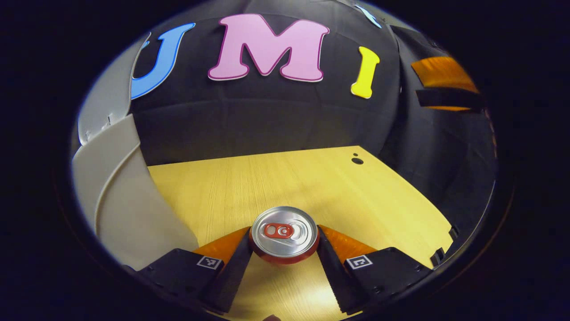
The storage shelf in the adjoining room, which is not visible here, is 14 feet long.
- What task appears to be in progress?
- Gripping a beverage can
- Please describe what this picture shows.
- A wide-angle view shows a gripper with orange and black fingers around a red and silver can at a light wood-grain table, with large colorful letters on a dark backdrop behind it.
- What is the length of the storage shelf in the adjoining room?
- 14 feet
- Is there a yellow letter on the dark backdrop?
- Yes, there is.
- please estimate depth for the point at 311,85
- 42.1 centimetres.
